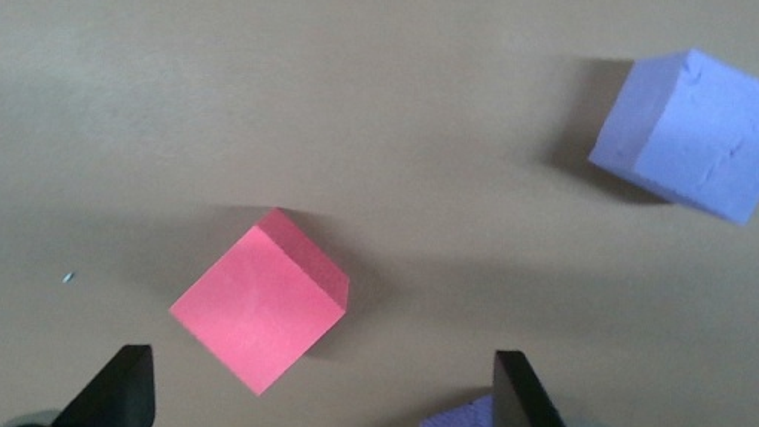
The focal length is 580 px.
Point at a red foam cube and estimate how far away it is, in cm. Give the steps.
Location: (274, 292)
Edge pixels: (221, 257), (310, 345)
Apparent span = sqrt((310 - 221)**2 + (345 - 257)**2) = 125 px
True span ~ 5.9 cm
Depth = focal length * true span / apparent span = 580 * 5.9 / 125 = 27.4 cm
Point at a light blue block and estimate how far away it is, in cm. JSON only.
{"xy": [694, 131], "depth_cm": 26.1}
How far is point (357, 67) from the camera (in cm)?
32.2
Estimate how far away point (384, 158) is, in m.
0.325
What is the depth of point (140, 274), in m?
0.333
